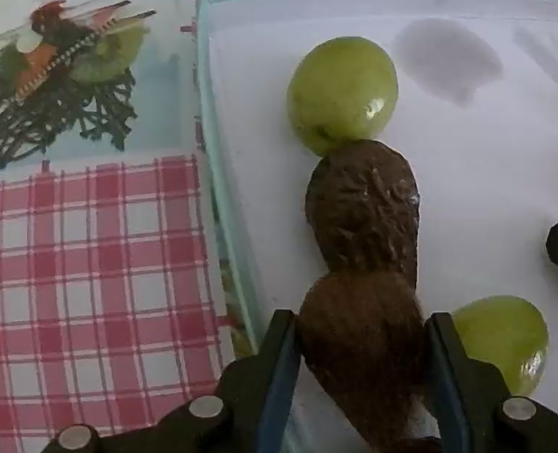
Prompt: Which is farther away in this picture, the green fruit at (341, 87) or pixel (421, 333)? Don't guess: give missing if it isn't shown.
Response: the green fruit at (341, 87)

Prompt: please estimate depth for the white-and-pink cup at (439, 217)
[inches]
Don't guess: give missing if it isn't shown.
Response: missing

Prompt: Do you have the dark brown avocado in sight?
Response: yes

